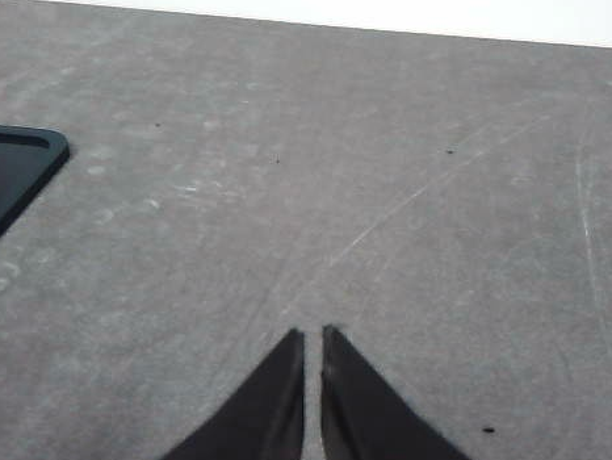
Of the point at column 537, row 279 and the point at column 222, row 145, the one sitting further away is the point at column 222, row 145.
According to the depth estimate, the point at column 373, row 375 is 4.1 in from the camera.
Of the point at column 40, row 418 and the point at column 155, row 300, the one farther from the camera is the point at column 155, row 300.
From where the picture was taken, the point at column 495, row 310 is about 12.2 in away.
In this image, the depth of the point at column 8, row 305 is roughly 11.6 in.
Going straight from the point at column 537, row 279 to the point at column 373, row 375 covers 10.2 in.
